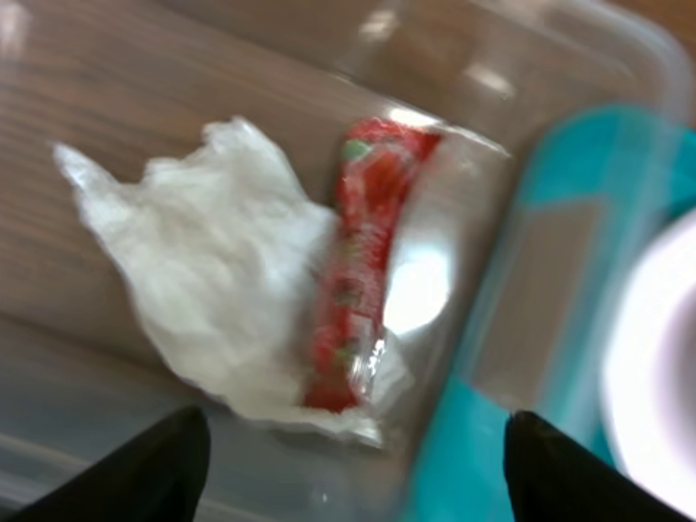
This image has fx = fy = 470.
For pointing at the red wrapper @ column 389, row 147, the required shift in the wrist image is up.
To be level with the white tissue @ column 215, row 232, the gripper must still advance 10 cm.
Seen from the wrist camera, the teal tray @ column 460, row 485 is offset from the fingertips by 5 cm right.
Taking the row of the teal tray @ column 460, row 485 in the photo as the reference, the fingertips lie above it.
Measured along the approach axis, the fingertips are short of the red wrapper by 15 cm.
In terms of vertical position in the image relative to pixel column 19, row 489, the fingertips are further up.
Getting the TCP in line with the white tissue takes 6 cm left and 0 cm up.
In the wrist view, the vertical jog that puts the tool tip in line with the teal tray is 13 cm down.
